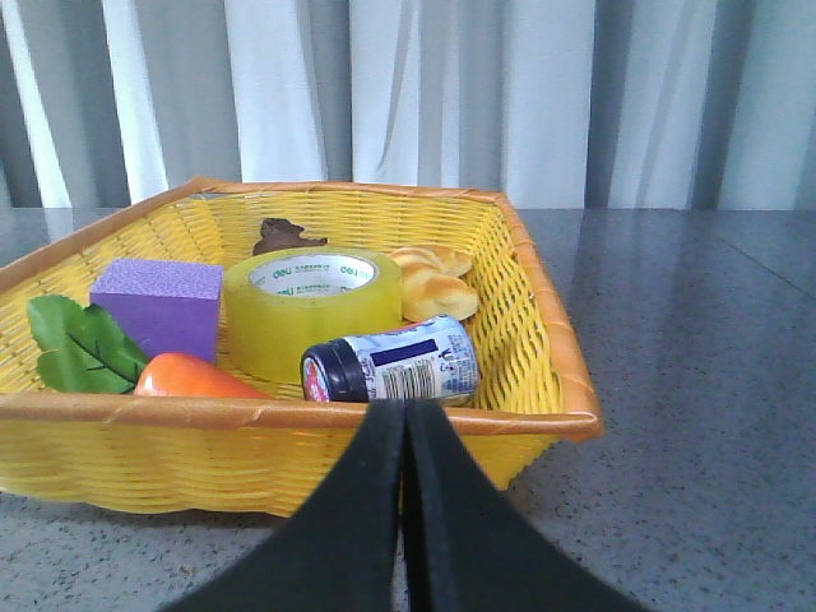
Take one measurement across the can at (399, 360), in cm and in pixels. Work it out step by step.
True size ≈ 8.4 cm
Edge pixels: (301, 360), (476, 360)
Size in the image = 476 - 301 = 175 px
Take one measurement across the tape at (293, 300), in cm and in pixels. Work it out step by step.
True size ≈ 10.4 cm
Edge pixels: (227, 322), (400, 306)
Size in the image = sqrt((400 - 227)^2 + (322 - 306)^2) = 174 px
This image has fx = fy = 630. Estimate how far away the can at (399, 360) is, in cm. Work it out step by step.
Distance = focal length * true size / size in the image = 630 * 8.4 / 175 = 30.2 cm
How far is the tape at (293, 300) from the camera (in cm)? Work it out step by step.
Distance = focal length * true size / size in the image = 630 * 10.4 / 174 = 37.7 cm
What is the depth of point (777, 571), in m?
0.245
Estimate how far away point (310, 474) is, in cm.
23.2
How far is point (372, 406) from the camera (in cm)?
10.9
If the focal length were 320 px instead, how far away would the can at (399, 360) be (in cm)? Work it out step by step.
Distance = focal length * true size / size in the image = 320 * 8.4 / 175 = 15.4 cm
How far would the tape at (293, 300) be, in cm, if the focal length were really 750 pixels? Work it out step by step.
Distance = focal length * true size / size in the image = 750 * 10.4 / 174 = 44.8 cm
